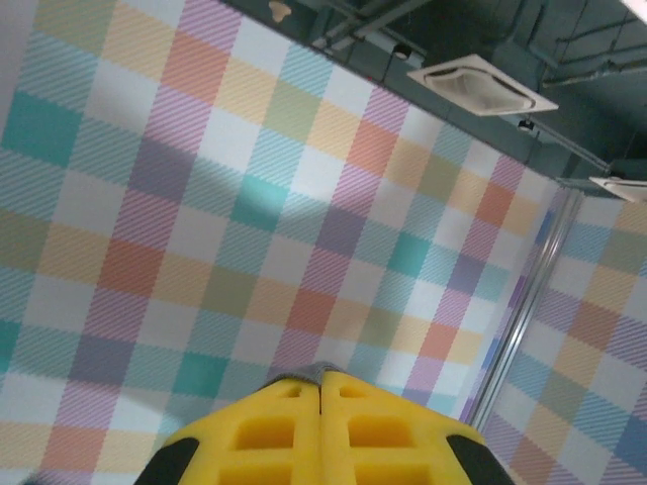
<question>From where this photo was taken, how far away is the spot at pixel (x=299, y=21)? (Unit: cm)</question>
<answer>383.0</answer>
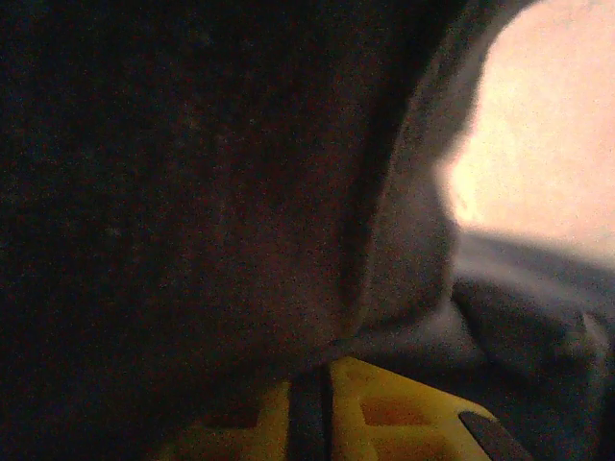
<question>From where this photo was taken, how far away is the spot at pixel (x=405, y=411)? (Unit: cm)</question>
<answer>6.9</answer>
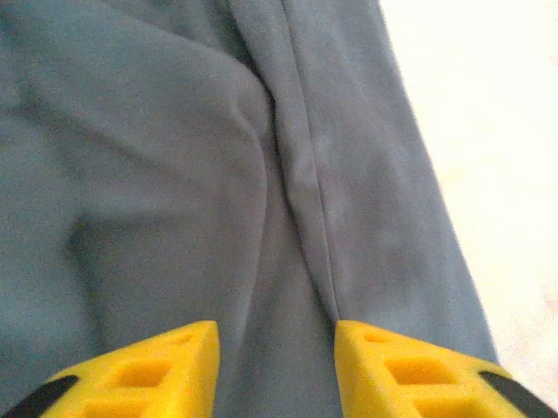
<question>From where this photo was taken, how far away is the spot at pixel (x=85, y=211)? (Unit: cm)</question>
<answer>12.8</answer>
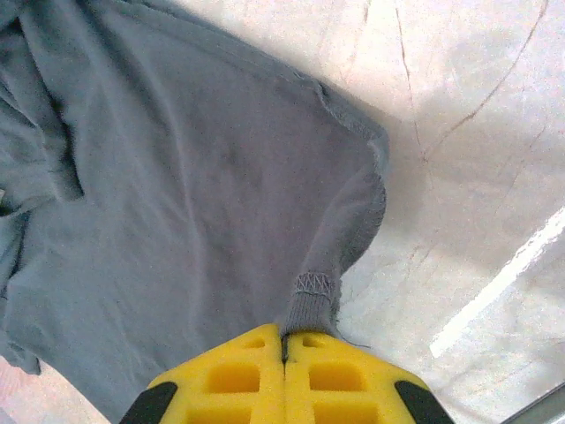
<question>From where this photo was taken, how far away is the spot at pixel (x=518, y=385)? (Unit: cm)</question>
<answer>18.9</answer>
